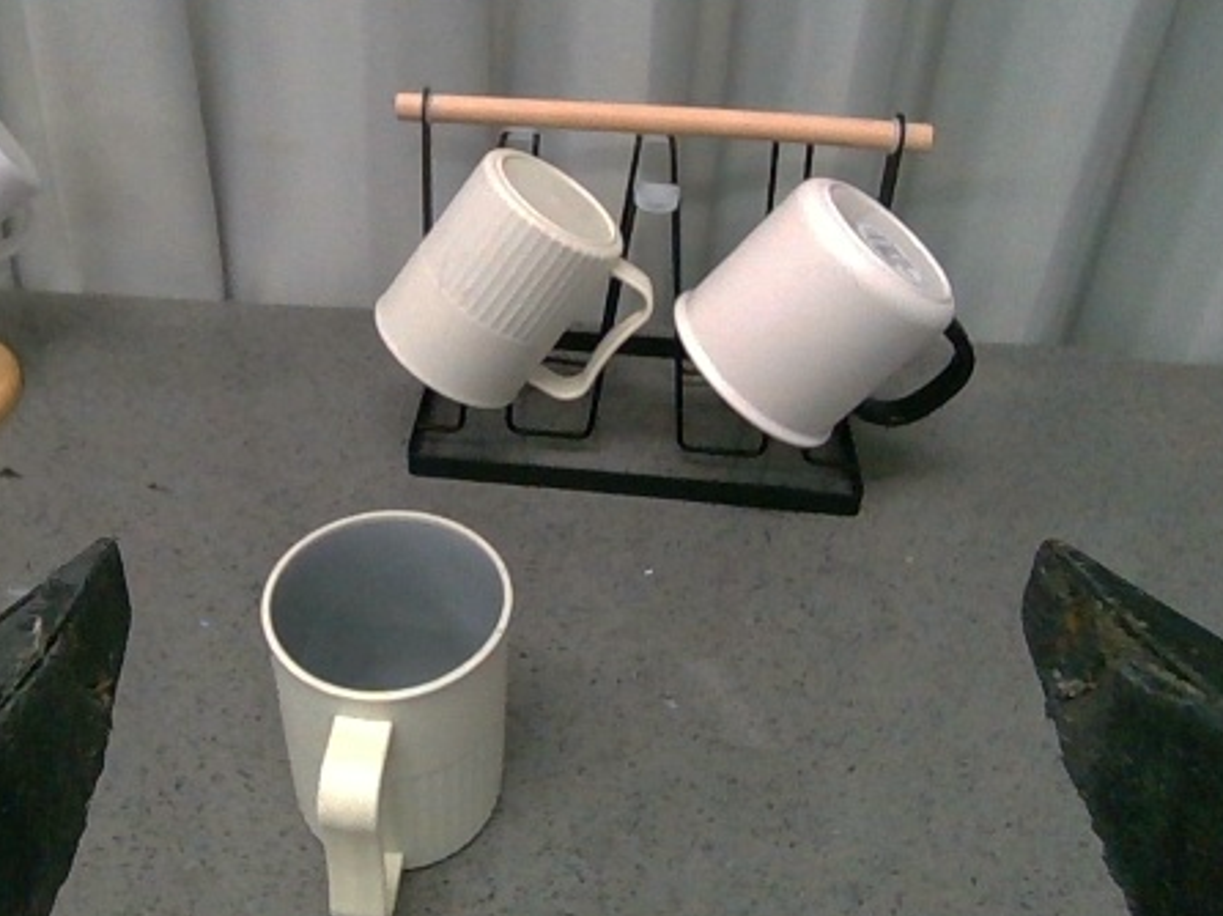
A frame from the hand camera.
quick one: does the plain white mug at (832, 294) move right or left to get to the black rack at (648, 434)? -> Left.
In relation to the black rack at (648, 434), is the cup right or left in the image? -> Left.
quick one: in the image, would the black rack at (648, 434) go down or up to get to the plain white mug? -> Up.
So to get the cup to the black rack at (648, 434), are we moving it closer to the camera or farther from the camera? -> Farther.
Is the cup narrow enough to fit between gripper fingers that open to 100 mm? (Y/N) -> Y.
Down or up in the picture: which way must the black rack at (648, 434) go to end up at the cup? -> Down.
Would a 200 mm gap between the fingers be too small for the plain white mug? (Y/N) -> N.
